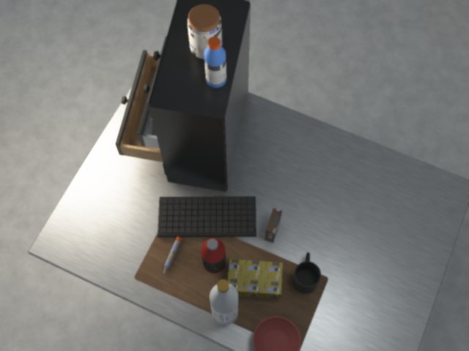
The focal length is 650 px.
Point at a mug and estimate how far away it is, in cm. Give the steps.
Pixel: (306, 276)
Edges: (296, 290), (315, 265)
Apparent span = √((315 - 296)² + (290 - 265)²) = 31 px
True span ≈ 9.2 cm
Distance from the camera = focal length · true span / apparent span = 650 · 9.2 / 31 = 192.9 cm
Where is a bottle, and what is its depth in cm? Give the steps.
Pixel: (215, 63)
Edges: (204, 62), (225, 61)
Apparent span = √((225 - 204)² + (62 - 61)²) = 21 px
True span ≈ 5.0 cm
Distance from the camera = focal length · true span / apparent span = 650 · 5.0 / 21 = 154.8 cm
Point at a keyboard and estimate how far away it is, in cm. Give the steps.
Pixel: (207, 216)
Edges: (158, 216), (255, 216)
Apparent span = 255 - 158 = 97 px
True span ≈ 29.7 cm
Distance from the camera = focal length · true span / apparent span = 650 · 29.7 / 97 = 199.0 cm
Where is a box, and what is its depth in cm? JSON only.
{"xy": [272, 225], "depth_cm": 189.2}
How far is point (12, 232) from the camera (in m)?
2.738
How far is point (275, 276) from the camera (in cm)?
186.1
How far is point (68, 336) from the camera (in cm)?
255.7
